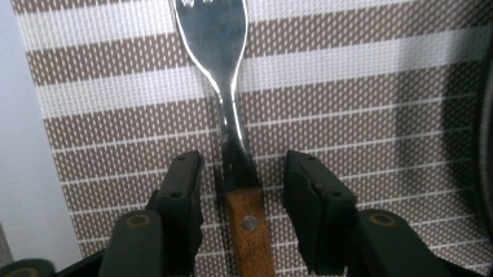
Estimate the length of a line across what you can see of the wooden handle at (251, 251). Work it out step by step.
Real size ≈ 1.2 cm
Opposite edges: (236, 254), (270, 248)
Size in the image = √((270 − 236)² + (254 − 248)²) = 35 px
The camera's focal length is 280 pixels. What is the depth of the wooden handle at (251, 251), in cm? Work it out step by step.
Distance = focal length × real size ÷ size in the image = 280 × 1.2 ÷ 35 = 9.6 cm
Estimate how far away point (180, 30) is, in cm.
9.2
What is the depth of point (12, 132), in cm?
10.1
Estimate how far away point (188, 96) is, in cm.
10.0
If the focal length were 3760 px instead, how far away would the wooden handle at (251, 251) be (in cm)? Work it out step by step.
Distance = focal length × real size ÷ size in the image = 3760 × 1.2 ÷ 35 = 128.9 cm
